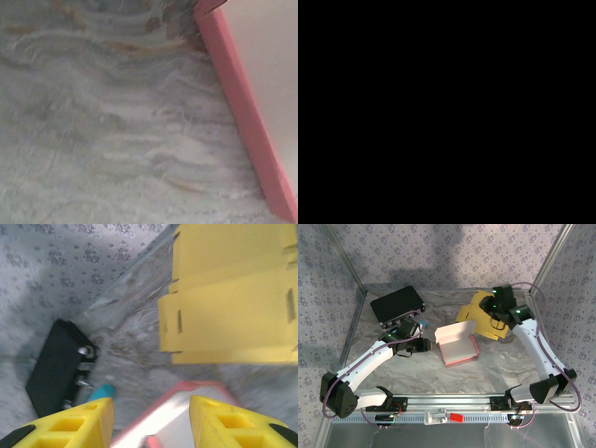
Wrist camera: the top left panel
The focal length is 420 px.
How far off is the spot at pixel (100, 221) from whoever took this picture (centimeters)? Number only.
22.3
Does the spot at pixel (186, 104) sit beyond the 10cm mark from the camera?
Yep
distance from camera to the spot at pixel (218, 195) (centimeters)? Number only.
24.0
Along the viewing direction, how far away is the spot at pixel (239, 100) (centimeters)? Number only.
22.3
Depth reading at the spot at pixel (123, 125) (centimeters)? Number only.
22.5
Not the pixel distance, the real one: how far is the spot at pixel (3, 176) from the spot at pixel (218, 195) (centimeters)? Number only.
11.5
Camera distance of the spot at pixel (3, 176) (centimeters)? Number only.
21.2
For this image, determine the depth of the spot at pixel (19, 160). I need it in centimeters. Number only.
21.3
